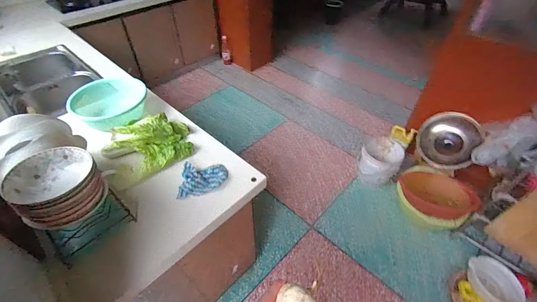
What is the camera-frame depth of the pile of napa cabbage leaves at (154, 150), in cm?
95.5
